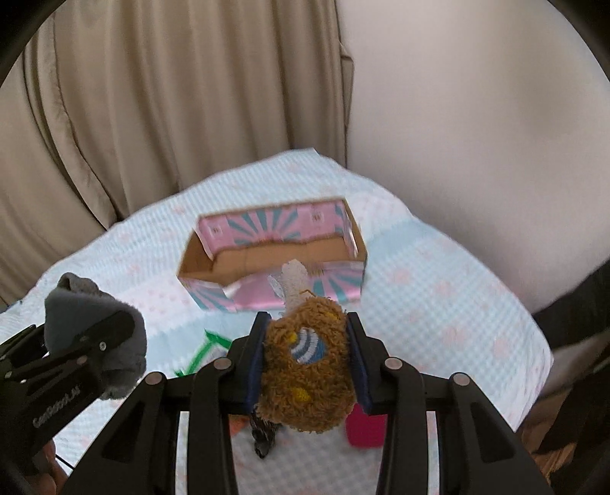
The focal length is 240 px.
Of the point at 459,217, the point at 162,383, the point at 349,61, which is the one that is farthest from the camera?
the point at 349,61

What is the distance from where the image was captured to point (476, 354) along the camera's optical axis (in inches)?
11.51

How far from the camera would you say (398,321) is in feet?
1.189

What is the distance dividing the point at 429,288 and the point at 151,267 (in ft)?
2.100

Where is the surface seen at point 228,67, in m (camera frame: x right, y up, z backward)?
(-0.261, 0.664, -0.569)

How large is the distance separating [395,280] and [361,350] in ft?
1.218

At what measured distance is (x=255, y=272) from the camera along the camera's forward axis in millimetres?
341

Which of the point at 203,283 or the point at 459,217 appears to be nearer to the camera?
the point at 203,283

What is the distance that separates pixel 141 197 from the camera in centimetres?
71.0

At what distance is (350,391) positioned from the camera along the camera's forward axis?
90 millimetres

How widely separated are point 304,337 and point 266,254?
1.352 ft

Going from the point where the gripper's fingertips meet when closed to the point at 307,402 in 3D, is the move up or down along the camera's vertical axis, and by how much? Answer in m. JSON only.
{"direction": "down", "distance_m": 0.023}

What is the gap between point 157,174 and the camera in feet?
2.379

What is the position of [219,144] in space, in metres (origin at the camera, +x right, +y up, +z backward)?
(-0.321, 0.442, -0.769)

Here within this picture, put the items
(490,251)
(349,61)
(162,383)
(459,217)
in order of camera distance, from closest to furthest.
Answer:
(162,383) → (490,251) → (459,217) → (349,61)

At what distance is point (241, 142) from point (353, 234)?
2.170 feet

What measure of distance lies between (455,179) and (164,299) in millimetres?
807

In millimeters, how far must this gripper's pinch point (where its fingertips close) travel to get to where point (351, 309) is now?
280

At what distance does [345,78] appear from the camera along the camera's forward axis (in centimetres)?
69.2

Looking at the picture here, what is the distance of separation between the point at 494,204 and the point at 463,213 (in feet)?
0.376

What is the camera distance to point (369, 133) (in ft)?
2.547

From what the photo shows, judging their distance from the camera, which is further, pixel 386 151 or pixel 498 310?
pixel 386 151

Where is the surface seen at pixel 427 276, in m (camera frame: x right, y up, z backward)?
(0.246, -0.032, -0.421)

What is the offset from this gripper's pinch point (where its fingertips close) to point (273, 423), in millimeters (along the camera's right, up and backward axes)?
(-41, -178, -123)

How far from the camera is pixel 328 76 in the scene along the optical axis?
721mm

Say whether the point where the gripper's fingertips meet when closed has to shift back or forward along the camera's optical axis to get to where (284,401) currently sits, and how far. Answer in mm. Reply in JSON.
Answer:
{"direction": "back", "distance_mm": 44}
